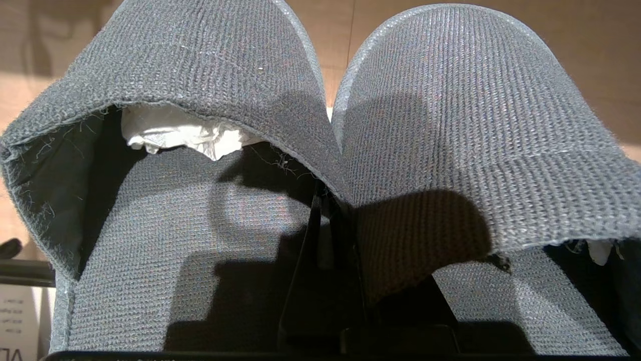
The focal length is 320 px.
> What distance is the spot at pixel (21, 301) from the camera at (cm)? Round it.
31 cm.
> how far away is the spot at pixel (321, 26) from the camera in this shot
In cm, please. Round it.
55 cm.
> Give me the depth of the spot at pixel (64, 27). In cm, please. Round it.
55 cm.
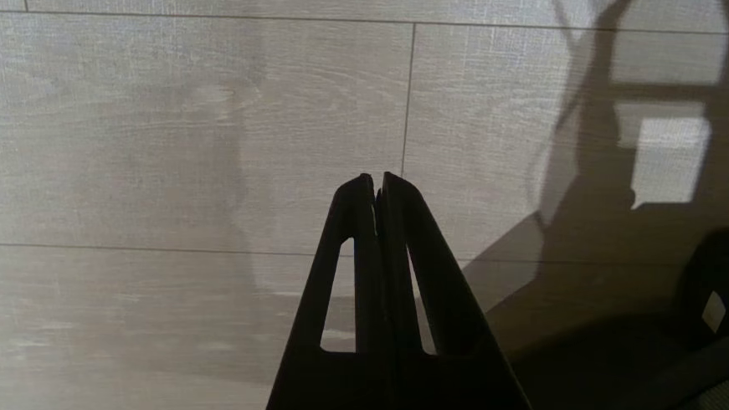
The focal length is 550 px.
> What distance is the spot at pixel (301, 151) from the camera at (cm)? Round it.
44 cm.
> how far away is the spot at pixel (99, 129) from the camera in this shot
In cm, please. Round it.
43 cm.
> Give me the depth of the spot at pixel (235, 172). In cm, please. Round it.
45 cm.
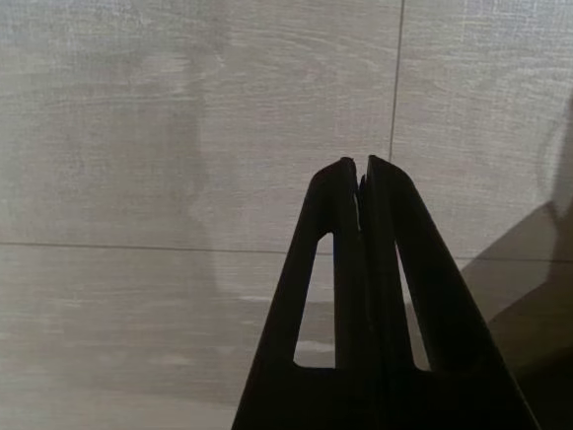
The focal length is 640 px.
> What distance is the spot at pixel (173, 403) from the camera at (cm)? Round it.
55 cm.
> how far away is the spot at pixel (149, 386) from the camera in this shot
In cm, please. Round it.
54 cm.
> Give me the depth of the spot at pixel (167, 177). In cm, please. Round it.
46 cm.
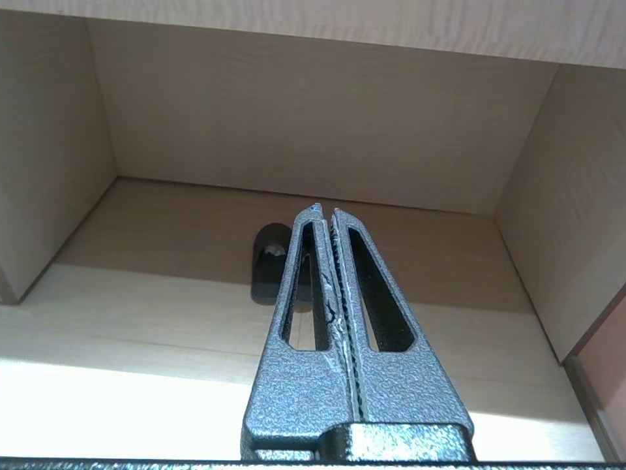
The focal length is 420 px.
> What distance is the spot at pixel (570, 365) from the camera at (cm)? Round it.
88 cm.
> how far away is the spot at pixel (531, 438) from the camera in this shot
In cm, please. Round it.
78 cm.
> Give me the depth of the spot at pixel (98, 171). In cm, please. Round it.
115 cm.
